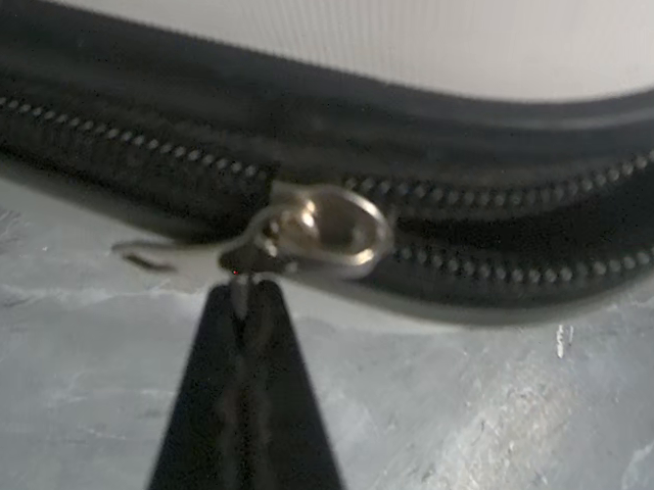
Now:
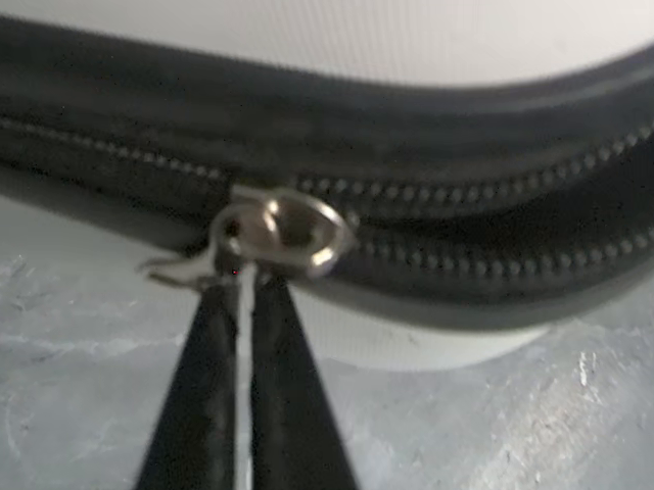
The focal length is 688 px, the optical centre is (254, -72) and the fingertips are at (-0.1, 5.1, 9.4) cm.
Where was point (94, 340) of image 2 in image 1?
[66, 288]
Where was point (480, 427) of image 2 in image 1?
[456, 393]
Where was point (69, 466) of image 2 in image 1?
[36, 414]
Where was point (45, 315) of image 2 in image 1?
[16, 261]
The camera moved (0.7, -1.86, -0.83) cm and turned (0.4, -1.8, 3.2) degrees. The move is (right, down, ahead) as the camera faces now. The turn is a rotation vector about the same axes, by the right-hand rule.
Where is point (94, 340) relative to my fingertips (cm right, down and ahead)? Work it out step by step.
Same point in image 1: (66, 288)
Lens distortion: small, but non-square pixels can throw off triangulation
Depth by eye ≈ 27.9 cm
Right of the camera ≈ -6.4 cm
Down from the camera ≈ 15.6 cm
Offset = (right, down, depth) − fingertips = (-6.4, 15.6, 27.9) − (-0.1, 5.1, 9.4) = (-6.3, 10.5, 18.5) cm
Would closing now pinch that exact spot? no
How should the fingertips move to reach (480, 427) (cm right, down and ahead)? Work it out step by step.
Same point in image 1: (456, 393)
Lens distortion: small, but non-square pixels can throw off triangulation
Depth by eye ≈ 28.7 cm
Right of the camera ≈ 9.6 cm
Down from the camera ≈ 19.5 cm
Offset = (right, down, depth) − fingertips = (9.6, 19.5, 28.7) − (-0.1, 5.1, 9.4) = (9.7, 14.4, 19.3) cm
Would closing now pinch that exact spot? no
